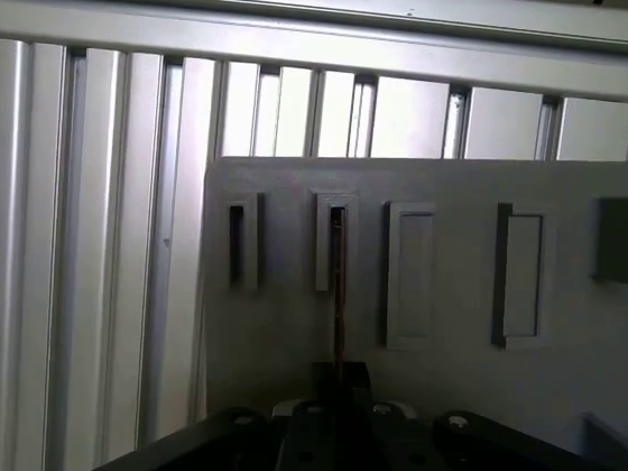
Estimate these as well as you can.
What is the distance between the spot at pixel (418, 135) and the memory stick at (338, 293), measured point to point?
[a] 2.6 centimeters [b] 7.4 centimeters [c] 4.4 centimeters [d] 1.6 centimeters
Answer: [b] 7.4 centimeters
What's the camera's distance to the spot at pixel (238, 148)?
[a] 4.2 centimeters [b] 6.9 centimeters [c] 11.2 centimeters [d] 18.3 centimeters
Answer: [d] 18.3 centimeters
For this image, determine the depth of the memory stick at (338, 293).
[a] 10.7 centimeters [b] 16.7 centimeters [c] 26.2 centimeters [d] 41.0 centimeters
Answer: [b] 16.7 centimeters
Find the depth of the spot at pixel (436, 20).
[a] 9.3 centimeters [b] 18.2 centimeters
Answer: [b] 18.2 centimeters
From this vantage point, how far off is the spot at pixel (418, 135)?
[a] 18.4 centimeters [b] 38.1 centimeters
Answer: [a] 18.4 centimeters
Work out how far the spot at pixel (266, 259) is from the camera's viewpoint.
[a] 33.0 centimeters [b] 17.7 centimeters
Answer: [b] 17.7 centimeters
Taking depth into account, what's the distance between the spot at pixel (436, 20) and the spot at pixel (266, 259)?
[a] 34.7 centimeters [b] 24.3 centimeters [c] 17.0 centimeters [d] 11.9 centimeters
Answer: [d] 11.9 centimeters
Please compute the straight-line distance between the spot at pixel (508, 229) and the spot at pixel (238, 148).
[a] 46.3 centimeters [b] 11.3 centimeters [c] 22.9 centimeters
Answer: [b] 11.3 centimeters
